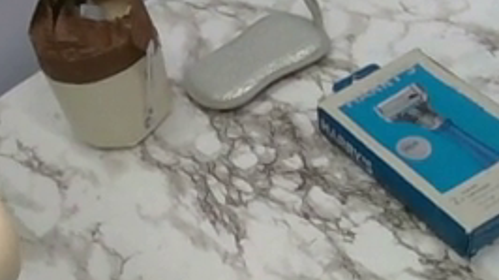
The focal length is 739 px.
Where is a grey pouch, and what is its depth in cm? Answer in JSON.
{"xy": [258, 68], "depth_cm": 72.8}
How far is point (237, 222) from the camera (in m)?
0.633
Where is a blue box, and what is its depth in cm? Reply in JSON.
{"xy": [449, 147], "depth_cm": 59.6}
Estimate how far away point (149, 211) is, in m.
0.664
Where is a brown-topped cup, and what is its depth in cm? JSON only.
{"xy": [104, 53], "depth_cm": 64.1}
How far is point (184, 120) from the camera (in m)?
0.731
